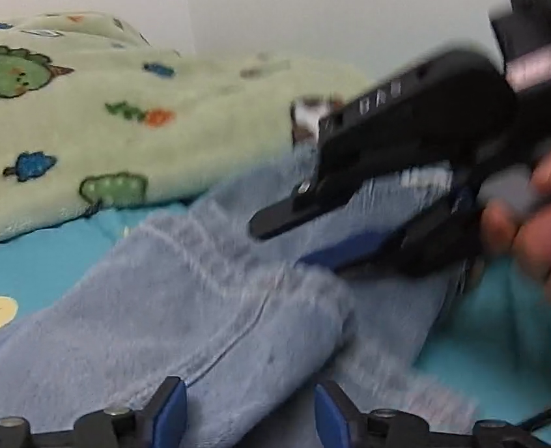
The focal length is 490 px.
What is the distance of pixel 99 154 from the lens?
1.649 ft

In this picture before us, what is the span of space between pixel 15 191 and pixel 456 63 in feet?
1.467

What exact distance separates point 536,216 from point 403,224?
0.079m

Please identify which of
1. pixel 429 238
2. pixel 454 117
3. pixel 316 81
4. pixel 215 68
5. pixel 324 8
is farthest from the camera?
pixel 324 8

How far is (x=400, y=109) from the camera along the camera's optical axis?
0.583 feet

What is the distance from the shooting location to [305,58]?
74.0cm

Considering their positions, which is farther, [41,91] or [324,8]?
[324,8]

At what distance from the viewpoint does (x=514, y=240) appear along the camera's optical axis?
180 millimetres

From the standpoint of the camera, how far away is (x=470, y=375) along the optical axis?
25.1 centimetres

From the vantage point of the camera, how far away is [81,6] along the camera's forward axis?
3.402 feet

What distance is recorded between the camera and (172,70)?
2.295 ft

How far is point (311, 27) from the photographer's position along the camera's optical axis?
950mm

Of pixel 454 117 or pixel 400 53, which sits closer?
pixel 454 117

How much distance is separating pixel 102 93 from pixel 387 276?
474 millimetres

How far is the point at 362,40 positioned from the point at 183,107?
444 millimetres

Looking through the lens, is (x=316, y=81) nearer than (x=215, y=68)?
Yes

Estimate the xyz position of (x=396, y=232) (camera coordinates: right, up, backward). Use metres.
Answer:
(0.060, -0.004, -0.238)

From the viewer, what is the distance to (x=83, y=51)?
65.8cm

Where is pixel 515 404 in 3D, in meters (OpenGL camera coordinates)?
(0.132, -0.094, -0.227)

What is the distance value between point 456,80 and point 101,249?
337 millimetres

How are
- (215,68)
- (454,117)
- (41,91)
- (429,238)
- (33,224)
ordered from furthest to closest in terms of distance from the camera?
(215,68) > (41,91) > (33,224) > (429,238) > (454,117)

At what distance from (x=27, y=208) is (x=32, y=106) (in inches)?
6.00

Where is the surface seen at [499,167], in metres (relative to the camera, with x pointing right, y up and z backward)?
(0.094, 0.026, -0.188)
